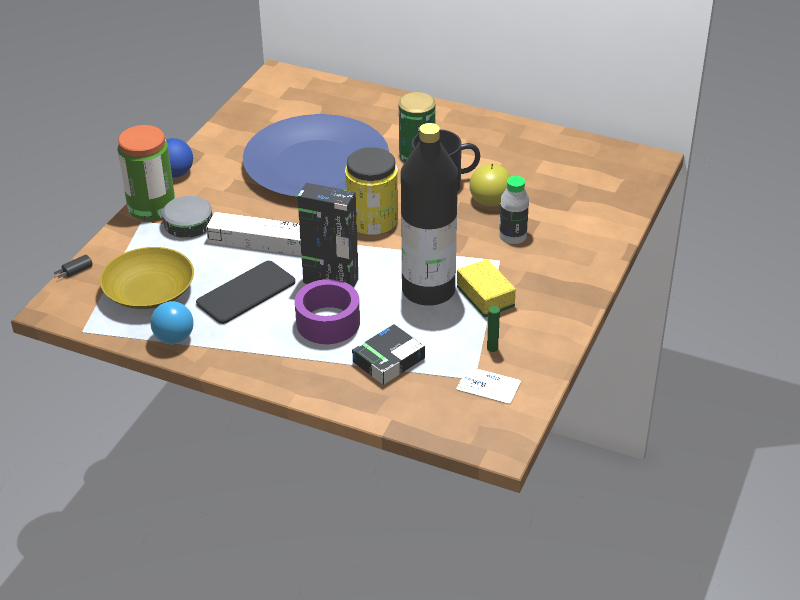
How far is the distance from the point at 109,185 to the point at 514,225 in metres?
1.876

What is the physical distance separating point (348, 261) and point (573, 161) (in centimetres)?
55.1

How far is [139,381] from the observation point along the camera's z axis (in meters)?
3.311

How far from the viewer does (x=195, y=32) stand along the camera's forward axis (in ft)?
14.990

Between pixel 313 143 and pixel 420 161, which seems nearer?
pixel 420 161

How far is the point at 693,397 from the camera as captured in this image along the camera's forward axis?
3254 millimetres

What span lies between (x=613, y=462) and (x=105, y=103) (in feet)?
6.651

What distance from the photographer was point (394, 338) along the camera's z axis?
7.068 ft

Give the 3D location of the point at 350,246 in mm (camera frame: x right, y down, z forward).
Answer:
(-79, -85, 2225)

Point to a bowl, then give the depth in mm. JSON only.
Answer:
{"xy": [147, 277], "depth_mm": 2309}

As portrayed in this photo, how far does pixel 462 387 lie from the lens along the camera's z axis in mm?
2108

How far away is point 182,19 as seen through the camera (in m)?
4.636

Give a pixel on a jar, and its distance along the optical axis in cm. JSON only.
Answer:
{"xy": [145, 171], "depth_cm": 236.1}

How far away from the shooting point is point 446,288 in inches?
88.38

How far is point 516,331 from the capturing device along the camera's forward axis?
2207 millimetres

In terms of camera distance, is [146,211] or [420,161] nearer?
[420,161]

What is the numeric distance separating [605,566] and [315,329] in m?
1.031

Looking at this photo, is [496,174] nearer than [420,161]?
No

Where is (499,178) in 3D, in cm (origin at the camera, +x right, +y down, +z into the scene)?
(17.2, -21.0, 241.3)
